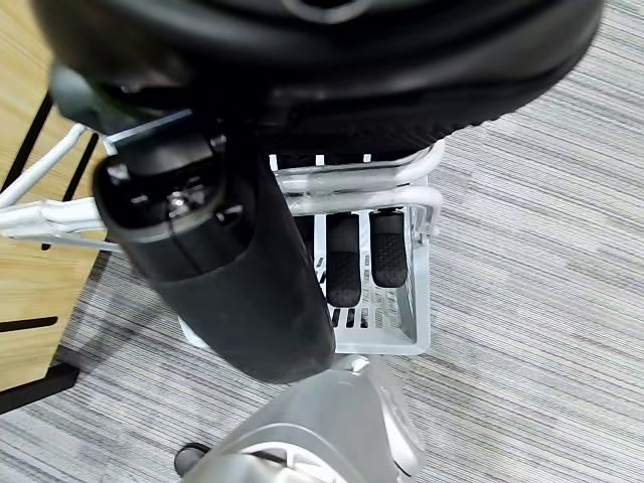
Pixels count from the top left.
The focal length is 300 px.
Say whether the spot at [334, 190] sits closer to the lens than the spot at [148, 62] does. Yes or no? No
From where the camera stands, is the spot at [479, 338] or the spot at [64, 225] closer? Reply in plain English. Comparing how far the spot at [479, 338] and the spot at [64, 225] are from the camera, the nearer is the spot at [64, 225].
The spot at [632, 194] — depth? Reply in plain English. From the viewpoint of this photo, the spot at [632, 194] is 64.8 centimeters away.
